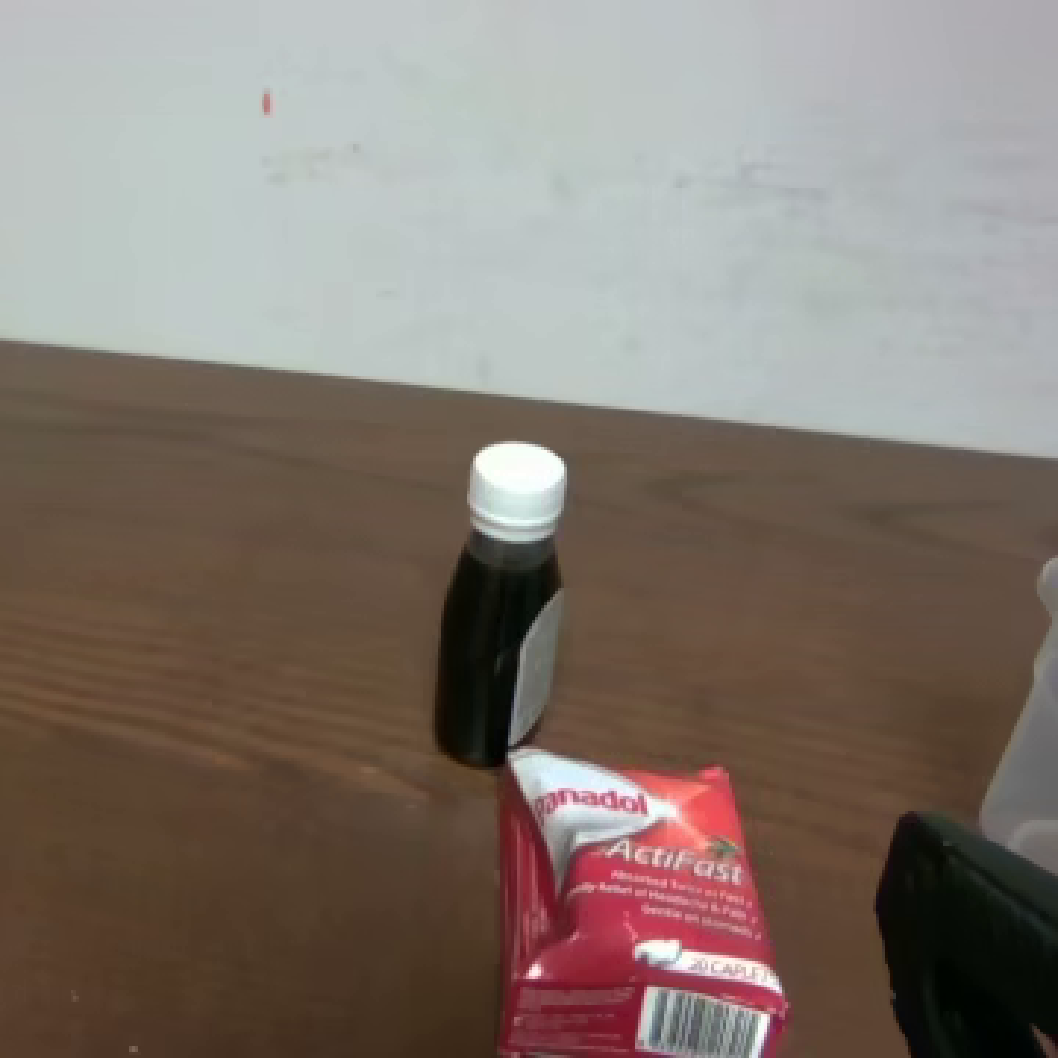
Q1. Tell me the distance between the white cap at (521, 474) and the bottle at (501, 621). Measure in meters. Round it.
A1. 0.05

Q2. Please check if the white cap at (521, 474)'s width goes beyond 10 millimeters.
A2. yes

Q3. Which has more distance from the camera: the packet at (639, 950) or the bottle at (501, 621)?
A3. bottle

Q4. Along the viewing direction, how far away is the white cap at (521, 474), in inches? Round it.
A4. 12

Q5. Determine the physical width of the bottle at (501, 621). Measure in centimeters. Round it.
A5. 4

